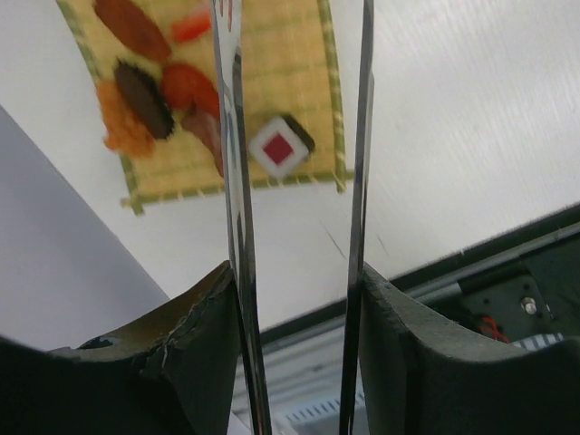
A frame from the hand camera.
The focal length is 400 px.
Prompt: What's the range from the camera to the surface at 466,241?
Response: 37.3 centimeters

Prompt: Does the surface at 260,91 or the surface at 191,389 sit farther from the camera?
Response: The surface at 260,91

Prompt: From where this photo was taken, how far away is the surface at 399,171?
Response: 35.1 centimeters

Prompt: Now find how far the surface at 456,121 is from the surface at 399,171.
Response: 6.2 centimeters

